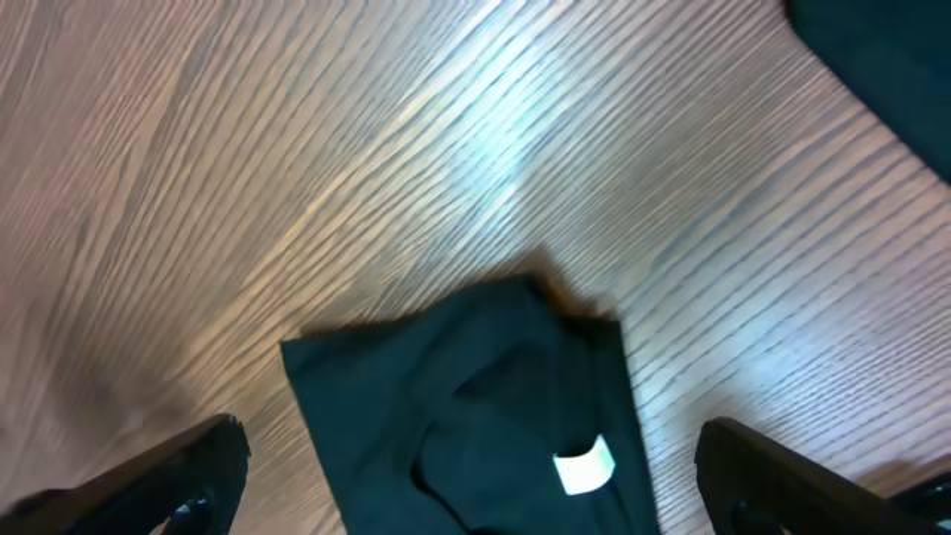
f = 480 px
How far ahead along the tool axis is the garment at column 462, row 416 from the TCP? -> Approx. 16.2 centimetres
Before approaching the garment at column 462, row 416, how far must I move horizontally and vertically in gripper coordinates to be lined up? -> Left by 0.6 centimetres, down by 13.9 centimetres
